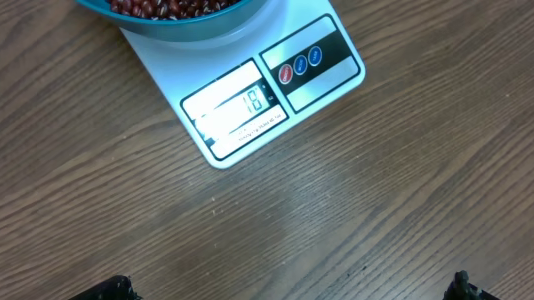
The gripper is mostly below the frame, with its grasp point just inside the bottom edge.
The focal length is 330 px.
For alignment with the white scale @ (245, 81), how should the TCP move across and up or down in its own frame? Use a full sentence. To center the white scale @ (245, 81) on the tool axis, the gripper moves 38 mm left and 30 mm up.
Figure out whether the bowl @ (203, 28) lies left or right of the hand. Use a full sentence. From the hand's current position, the bowl is to the left.
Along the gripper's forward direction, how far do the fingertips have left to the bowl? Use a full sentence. The fingertips would draw level with the bowl after a forward move of 157 mm.
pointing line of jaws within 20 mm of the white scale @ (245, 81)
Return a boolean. False
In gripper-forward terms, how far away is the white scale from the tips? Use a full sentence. Ignoring sideways offset, the white scale is ahead of the fingertips along the tool axis by 194 mm.
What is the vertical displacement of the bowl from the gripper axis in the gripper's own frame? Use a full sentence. To bring the jaws onto the bowl vertically in the wrist view, the gripper should travel 69 mm up.
